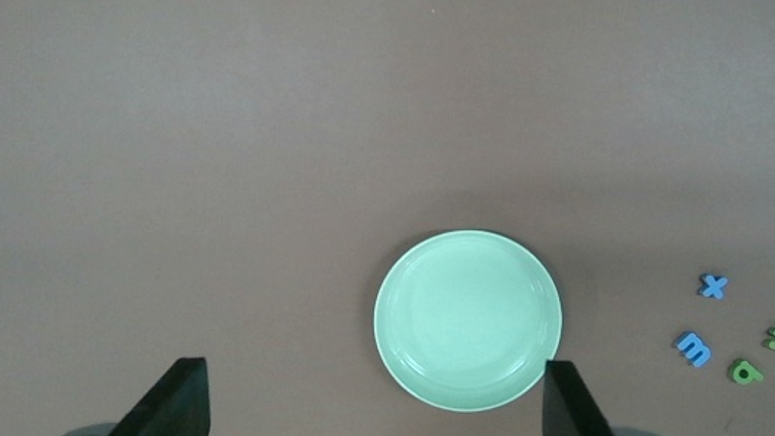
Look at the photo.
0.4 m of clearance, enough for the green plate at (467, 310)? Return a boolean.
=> True
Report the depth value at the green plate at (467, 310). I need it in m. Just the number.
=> 0.625
